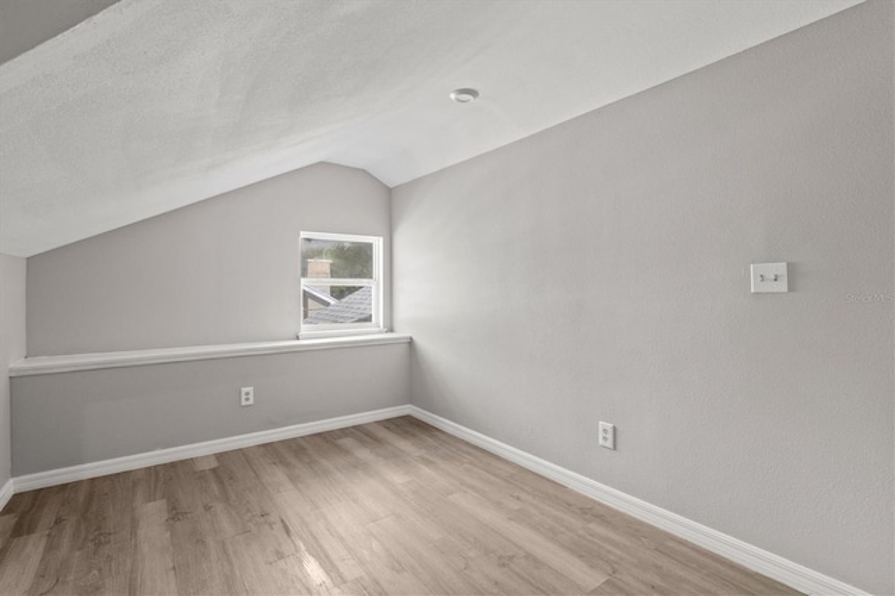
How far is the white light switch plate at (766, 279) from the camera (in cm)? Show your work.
Endpoints: (749, 277), (788, 277)
Actual size ≈ 15.3 cm
Size in the image = 788 - 749 = 39 px
Focal length ≈ 450 px
Depth = focal length × actual size / size in the image = 450 × 15.3 / 39 = 176.5 cm
